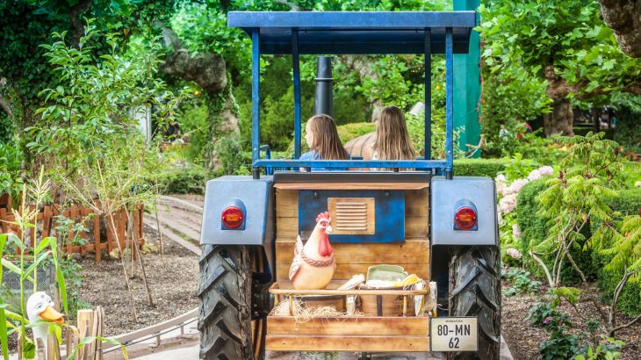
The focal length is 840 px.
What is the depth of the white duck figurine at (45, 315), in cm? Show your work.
Edge pixels: (45, 291), (45, 348)
Actual size ≈ 26.5 cm
Size in the image = 348 − 291 = 57 px
Depth = focal length × actual size / size in the image = 840 × 26.5 / 57 = 390.5 cm
